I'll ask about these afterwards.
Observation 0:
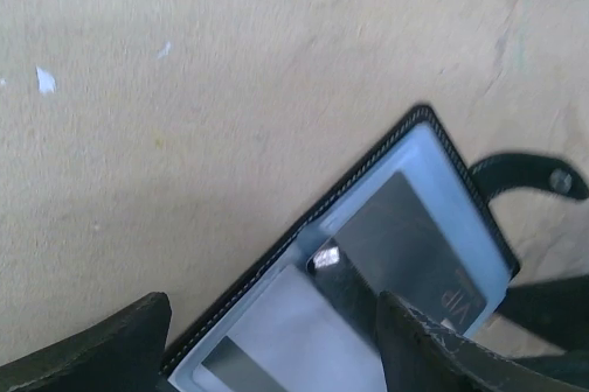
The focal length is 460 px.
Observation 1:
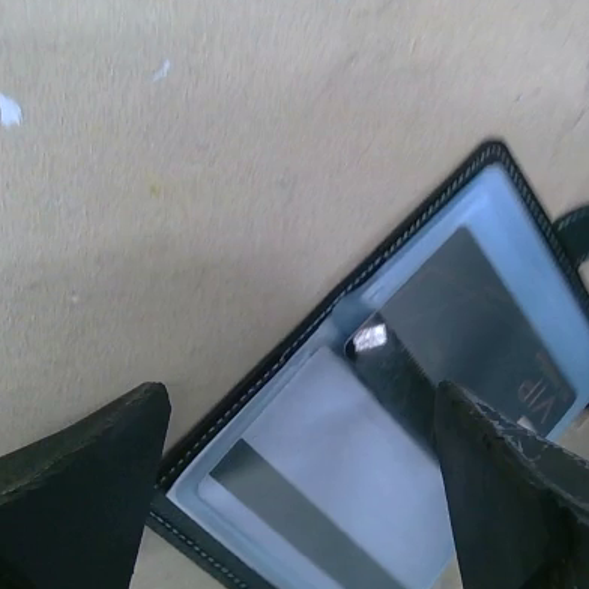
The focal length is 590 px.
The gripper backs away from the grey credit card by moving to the left.
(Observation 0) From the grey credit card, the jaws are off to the left as seen in the photo.
